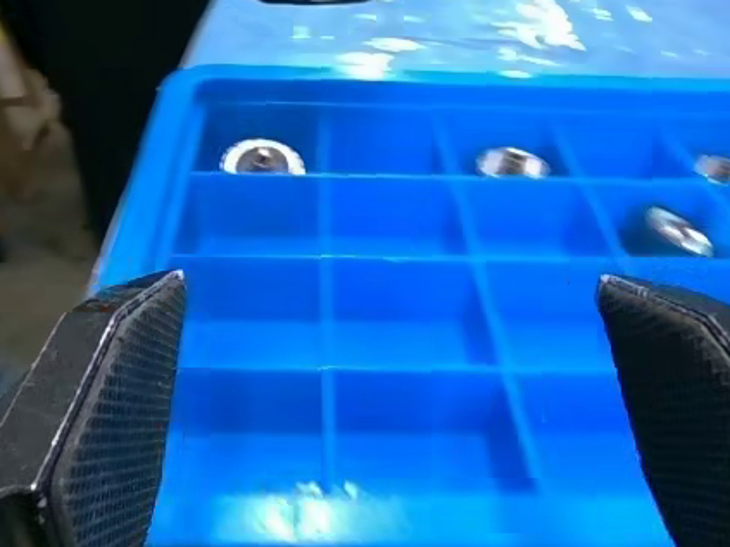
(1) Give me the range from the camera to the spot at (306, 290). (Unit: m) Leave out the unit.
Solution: 0.251
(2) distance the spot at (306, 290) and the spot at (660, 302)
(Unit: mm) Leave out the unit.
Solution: 170
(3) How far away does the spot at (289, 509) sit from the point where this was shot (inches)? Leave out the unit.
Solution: 6.2
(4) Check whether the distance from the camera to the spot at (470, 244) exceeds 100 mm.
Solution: Yep
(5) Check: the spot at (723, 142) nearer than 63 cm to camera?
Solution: Yep
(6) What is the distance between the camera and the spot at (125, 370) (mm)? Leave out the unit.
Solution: 75
